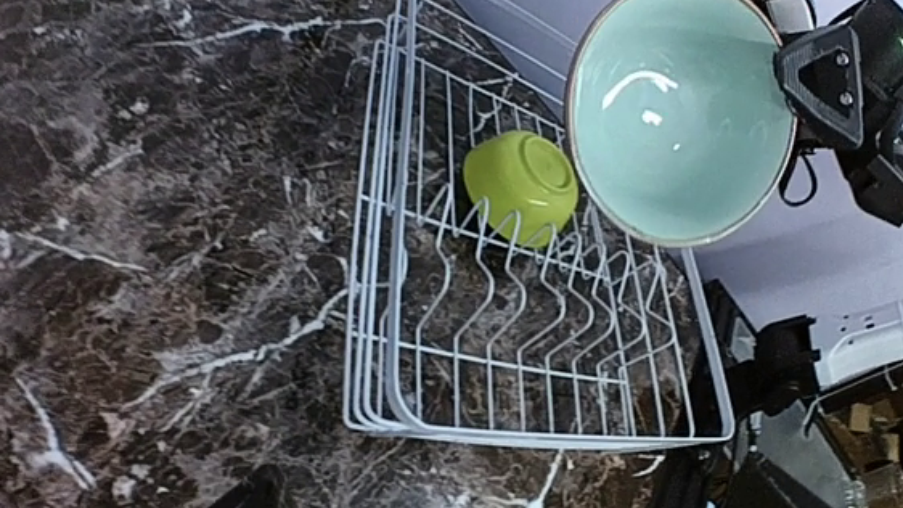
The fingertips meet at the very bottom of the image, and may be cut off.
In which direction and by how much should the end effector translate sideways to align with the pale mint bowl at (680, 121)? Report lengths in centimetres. Right by 8.4 cm.
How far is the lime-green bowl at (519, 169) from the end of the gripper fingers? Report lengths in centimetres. 37.8 cm.
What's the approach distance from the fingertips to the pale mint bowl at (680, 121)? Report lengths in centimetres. 18.9 cm.
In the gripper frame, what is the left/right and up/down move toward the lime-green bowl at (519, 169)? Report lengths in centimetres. Right by 1.1 cm, down by 7.3 cm.
